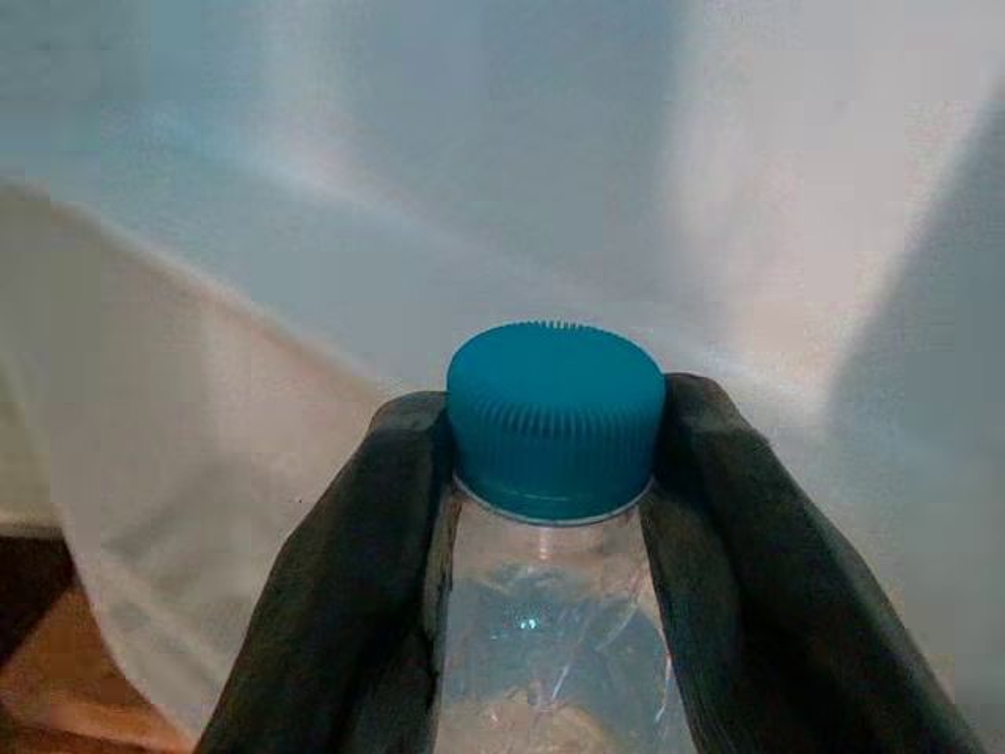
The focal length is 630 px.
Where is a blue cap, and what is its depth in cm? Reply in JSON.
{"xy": [553, 404], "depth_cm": 7.7}
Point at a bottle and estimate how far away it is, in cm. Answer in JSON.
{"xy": [584, 432], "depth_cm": 7.5}
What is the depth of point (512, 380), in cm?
8.2
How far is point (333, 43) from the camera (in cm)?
19.2
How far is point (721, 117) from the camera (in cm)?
14.1
